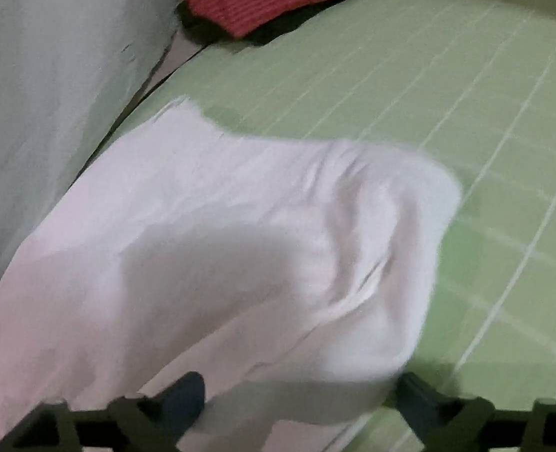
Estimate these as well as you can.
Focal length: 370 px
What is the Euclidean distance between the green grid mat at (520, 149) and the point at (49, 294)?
About 17.0in.
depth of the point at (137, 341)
About 8.8in.
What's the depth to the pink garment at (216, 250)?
About 9.1in.
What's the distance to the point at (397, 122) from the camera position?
About 10.0in.
